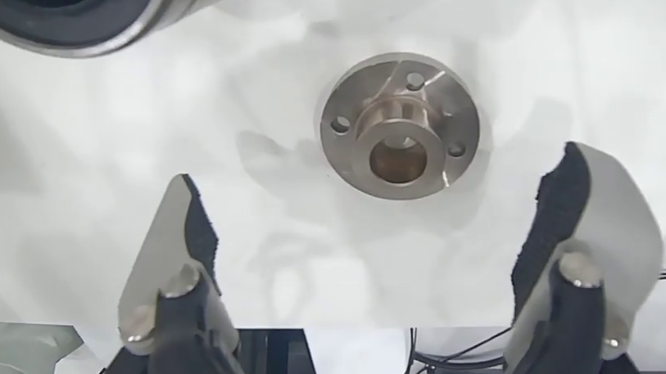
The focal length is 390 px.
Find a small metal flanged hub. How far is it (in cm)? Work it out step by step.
Pixel: (400, 121)
Endpoints: (320, 126), (479, 126)
Size in pixels = 479 - 320 = 159 px
Actual size: about 5.5 cm
Distance from the camera = focal length * actual size / size in pixels = 390 * 5.5 / 159 = 13.5 cm
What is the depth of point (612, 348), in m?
0.073
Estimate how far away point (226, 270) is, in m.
0.194
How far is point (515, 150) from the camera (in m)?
0.146
